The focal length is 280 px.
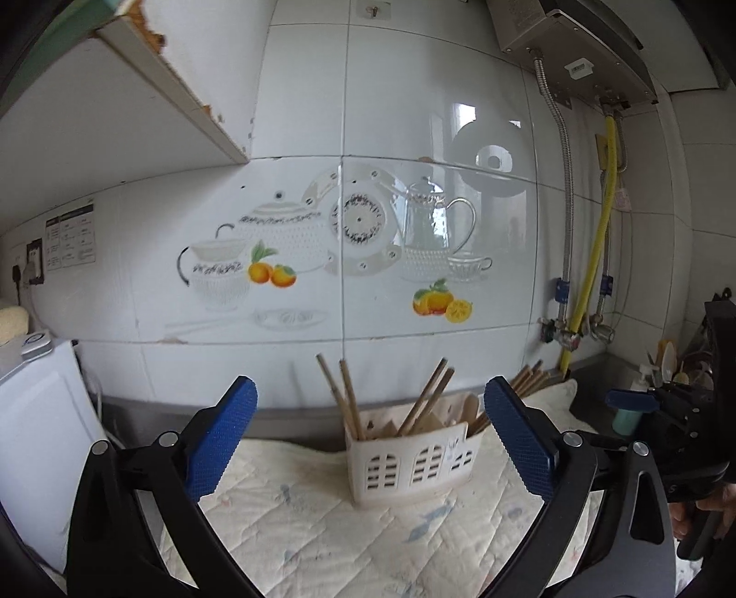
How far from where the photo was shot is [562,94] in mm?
375

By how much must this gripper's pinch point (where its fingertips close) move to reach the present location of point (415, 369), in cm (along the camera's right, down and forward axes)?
(6.9, 7.7, 29.6)

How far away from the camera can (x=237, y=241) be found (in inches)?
13.24

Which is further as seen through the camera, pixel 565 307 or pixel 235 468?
pixel 565 307

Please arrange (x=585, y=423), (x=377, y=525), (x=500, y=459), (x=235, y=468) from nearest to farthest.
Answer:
(x=377, y=525)
(x=235, y=468)
(x=500, y=459)
(x=585, y=423)

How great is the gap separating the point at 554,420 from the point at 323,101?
2.341 ft

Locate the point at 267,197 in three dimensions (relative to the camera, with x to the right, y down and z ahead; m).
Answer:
(-0.134, -0.129, 0.332)

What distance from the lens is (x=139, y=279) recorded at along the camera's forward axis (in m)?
0.313

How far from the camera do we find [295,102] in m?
0.309

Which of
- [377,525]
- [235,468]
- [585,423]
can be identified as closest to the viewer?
[377,525]

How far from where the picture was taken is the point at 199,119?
0.536 ft

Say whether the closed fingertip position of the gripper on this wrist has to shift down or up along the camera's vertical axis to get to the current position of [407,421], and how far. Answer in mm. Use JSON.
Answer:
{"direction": "down", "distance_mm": 116}

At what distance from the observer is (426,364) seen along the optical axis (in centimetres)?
42.9

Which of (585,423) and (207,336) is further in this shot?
(585,423)

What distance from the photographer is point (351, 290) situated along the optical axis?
1.249ft

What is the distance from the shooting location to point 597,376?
511 millimetres

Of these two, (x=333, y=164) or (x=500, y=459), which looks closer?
(x=333, y=164)

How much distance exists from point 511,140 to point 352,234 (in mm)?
315

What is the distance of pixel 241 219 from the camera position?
33.1cm

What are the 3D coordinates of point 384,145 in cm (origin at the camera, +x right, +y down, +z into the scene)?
(1.8, -20.7, 34.7)

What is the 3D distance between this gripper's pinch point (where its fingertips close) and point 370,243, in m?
0.264

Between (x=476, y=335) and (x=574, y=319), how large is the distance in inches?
9.57

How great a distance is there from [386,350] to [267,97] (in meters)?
0.404

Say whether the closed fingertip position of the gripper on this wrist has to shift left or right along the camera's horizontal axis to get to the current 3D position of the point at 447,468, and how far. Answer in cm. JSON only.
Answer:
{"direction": "right", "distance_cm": 10.8}

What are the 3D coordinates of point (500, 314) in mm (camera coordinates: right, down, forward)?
(215, 29, 438)

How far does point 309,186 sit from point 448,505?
485mm

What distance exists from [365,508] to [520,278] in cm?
43.7
